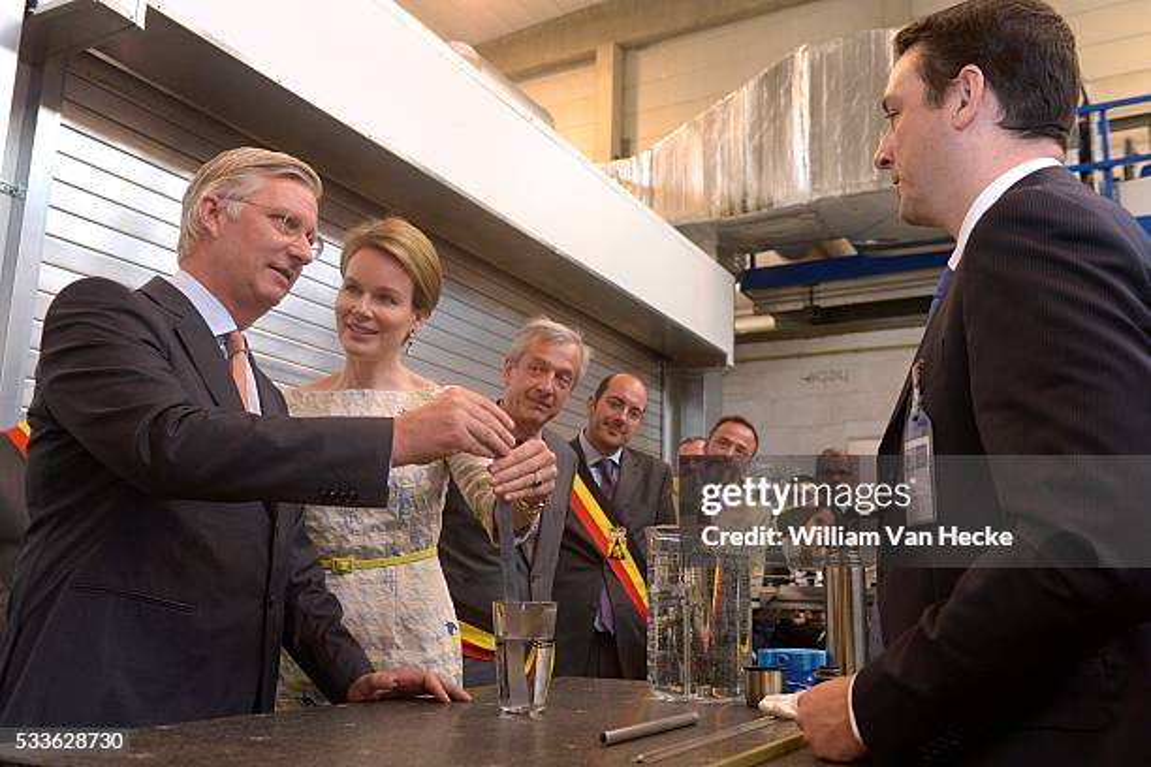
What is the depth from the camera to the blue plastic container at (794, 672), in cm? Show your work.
Edge pixels: (756, 663), (828, 663)
Real size across the view ≈ 9.9 cm
Size in pixels = 828 − 756 = 72 px
Focal length ≈ 970 px
Distance from the camera = focal length × real size ÷ size in pixels = 970 × 9.9 ÷ 72 = 133.4 cm
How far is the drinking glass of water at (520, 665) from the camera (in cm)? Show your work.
Edge pixels: (524, 601), (524, 715)
Real size across the view ≈ 12.0 cm
Size in pixels = 715 − 601 = 114 px
Distance from the camera = focal length × real size ÷ size in pixels = 970 × 12.0 ÷ 114 = 102.1 cm
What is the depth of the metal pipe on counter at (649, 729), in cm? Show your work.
Edge pixels: (599, 740), (699, 717)
Real size across the view ≈ 9.4 cm
Size in pixels = √((699 − 599)² + (740 − 717)²) = 103 px
Distance from the camera = focal length × real size ÷ size in pixels = 970 × 9.4 ÷ 103 = 88.5 cm
